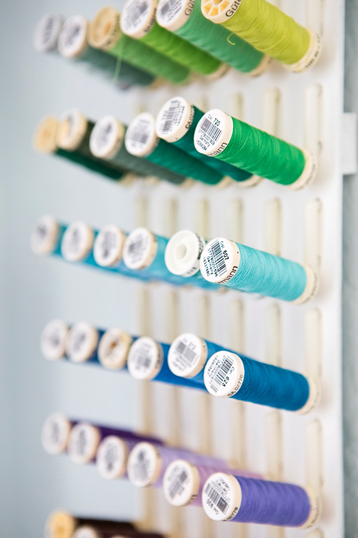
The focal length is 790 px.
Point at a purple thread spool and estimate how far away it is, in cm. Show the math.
Location: (259, 502)
Edge pixels: (202, 493), (319, 510)
Span in the image = sqrt((319 - 202)^2 + (510 - 493)^2) = 118 px
Physical span ≈ 5.4 cm
Depth = focal length * physical span / span in the image = 790 * 5.4 / 118 = 36.2 cm
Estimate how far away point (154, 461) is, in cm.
39.8
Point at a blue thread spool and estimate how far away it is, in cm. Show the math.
Location: (256, 271)
Edge pixels: (201, 256), (317, 288)
Span in the image = sqrt((317 - 201)^2 + (288 - 256)^2) = 120 px
Physical span ≈ 5.4 cm
Depth = focal length * physical span / span in the image = 790 * 5.4 / 120 = 35.5 cm
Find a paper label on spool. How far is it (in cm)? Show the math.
Location: (213, 132)
Edge pixels: (204, 154), (222, 111)
Span in the image = sqrt((222 - 204)^2 + (154 - 111)^2) = 47 px
Physical span ≈ 2.0 cm
Depth = focal length * physical span / span in the image = 790 * 2.0 / 47 = 33.6 cm
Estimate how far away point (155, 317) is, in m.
0.470
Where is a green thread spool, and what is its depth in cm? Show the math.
Location: (254, 150)
Edge pixels: (197, 125), (314, 176)
Span in the image = sqrt((314 - 197)^2 + (176 - 125)^2) = 128 px
Physical span ≈ 5.7 cm
Depth = focal length * physical span / span in the image = 790 * 5.7 / 128 = 35.2 cm
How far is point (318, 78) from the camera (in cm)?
38.5
